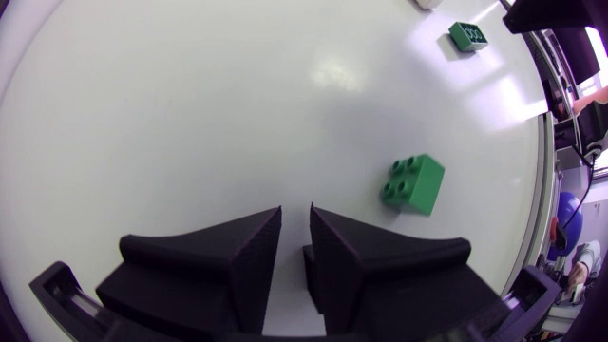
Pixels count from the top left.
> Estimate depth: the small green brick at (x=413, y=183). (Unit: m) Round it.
about 0.11m
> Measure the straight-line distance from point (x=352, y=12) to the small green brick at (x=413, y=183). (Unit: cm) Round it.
about 15cm
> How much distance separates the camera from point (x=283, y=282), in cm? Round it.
about 12cm
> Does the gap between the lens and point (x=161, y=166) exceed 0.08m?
yes
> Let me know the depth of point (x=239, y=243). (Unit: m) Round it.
about 0.06m
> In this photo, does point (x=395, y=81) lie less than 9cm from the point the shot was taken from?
no
